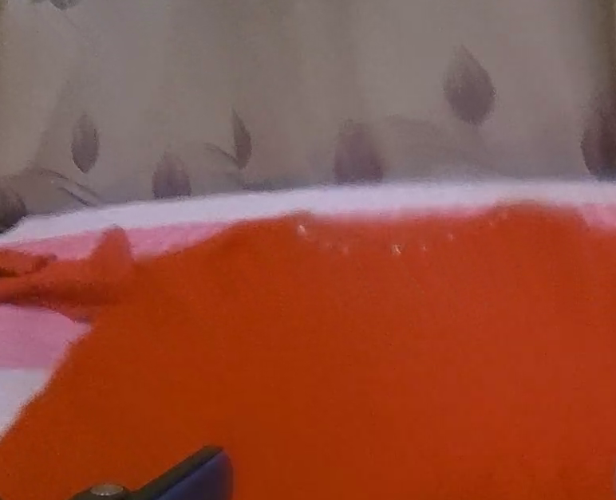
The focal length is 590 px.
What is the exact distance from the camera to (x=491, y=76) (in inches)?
23.51

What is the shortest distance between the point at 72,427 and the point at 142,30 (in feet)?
1.699

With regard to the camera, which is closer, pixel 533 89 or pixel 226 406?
pixel 226 406

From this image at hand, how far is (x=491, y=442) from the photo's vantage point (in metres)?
0.255

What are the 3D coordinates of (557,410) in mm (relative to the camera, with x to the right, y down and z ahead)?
(120, 78, 263)

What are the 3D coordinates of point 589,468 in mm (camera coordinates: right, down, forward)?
(120, 95, 225)

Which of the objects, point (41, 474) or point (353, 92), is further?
point (353, 92)

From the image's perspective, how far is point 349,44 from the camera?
626 millimetres

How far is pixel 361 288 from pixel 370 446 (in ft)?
0.540

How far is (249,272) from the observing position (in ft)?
1.564

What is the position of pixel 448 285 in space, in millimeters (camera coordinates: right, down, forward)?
(96, 24, 400)

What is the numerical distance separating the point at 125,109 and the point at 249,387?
51.5 cm

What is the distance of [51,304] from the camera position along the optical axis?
1.578 ft

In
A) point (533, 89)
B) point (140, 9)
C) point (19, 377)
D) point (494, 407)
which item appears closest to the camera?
point (494, 407)

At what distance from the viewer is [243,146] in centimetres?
69.7

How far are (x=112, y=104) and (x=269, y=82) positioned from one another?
0.222 m

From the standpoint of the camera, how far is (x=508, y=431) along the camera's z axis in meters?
0.259

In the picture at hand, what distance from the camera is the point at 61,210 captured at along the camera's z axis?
2.665 feet

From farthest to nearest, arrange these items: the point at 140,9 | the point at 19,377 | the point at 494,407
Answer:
1. the point at 140,9
2. the point at 19,377
3. the point at 494,407

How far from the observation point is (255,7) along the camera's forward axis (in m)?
0.627

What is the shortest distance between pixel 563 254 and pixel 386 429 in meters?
0.210

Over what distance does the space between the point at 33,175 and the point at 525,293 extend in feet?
2.288

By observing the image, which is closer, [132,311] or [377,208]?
[132,311]
